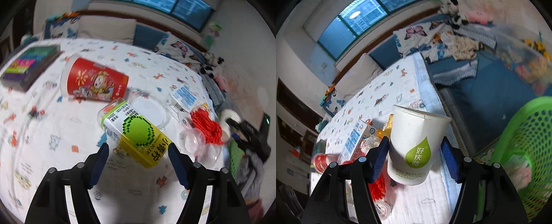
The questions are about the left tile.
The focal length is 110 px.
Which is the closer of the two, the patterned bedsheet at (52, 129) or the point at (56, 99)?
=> The patterned bedsheet at (52, 129)
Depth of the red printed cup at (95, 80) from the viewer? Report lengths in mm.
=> Approximately 157 mm
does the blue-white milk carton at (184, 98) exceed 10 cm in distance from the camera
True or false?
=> True
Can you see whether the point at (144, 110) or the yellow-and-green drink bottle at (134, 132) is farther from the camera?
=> The point at (144, 110)
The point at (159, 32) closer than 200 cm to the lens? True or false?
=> True
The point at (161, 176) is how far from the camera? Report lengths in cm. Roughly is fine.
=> Approximately 16 cm
